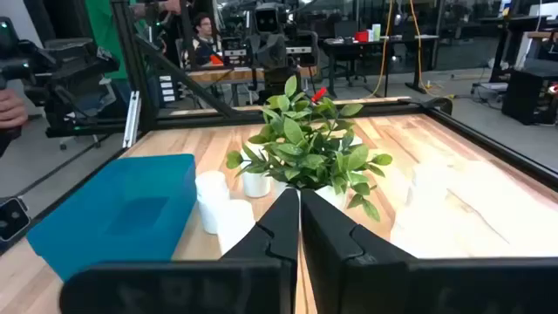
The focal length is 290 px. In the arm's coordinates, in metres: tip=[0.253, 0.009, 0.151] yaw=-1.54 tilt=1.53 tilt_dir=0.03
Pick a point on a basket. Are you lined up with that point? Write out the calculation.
Basket: pixel (122, 214)
Where the gripper would land if lowered straight down: below the picture
Offset right in the picture ~ -0.251 m
Offset up in the picture ~ 0.251 m
Picture right, in the arm's axes = (cos(yaw), sin(yaw)) = (cos(-1.54), sin(-1.54)) = (0.031, -1.000)
Picture up, in the arm's axes = (-sin(yaw), cos(yaw)) = (1.000, 0.031)
Move = offset right * picture right + offset up * picture up = -0.251 * (0.031, -1.000) + 0.251 * (1.000, 0.031) = (0.243, 0.259) m
New position = tip + move = (0.253, 0.009) + (0.243, 0.259) = (0.496, 0.268) m
Distance to move = sqrt(0.243**2 + 0.259**2) = 0.355 m
Lined up (within 0.02 m)? 0.355 >= 0.02, so no
